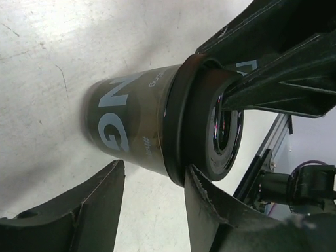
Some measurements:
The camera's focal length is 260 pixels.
Straight-line distance, point <153, 251> to the cup at <145, 126>: 0.184 m.
The estimated depth of the cup at <145, 126> from the camera is 0.153 m.
Measured from the camera, point <19, 218> is 0.069 m away.
